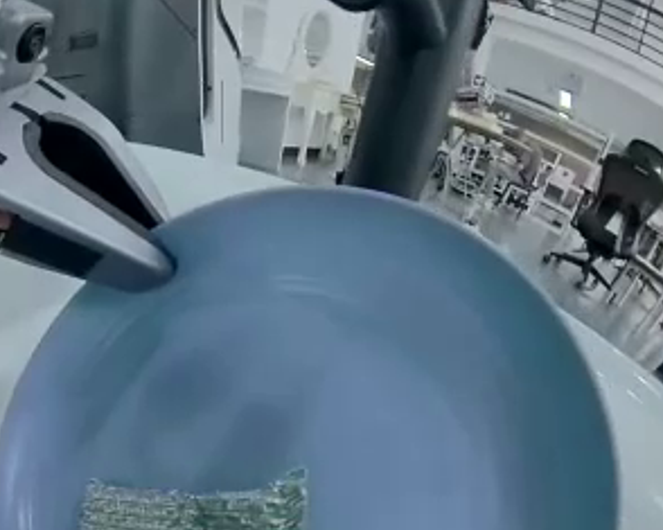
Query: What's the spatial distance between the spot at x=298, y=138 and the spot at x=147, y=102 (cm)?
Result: About 244.7 cm.
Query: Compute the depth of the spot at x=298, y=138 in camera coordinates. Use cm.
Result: About 332.3 cm.
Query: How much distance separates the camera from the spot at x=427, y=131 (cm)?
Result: About 16.8 cm.
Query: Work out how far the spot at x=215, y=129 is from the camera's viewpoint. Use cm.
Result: About 125.6 cm.
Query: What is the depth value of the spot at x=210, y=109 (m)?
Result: About 1.203 m.
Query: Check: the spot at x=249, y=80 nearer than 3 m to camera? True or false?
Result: True.
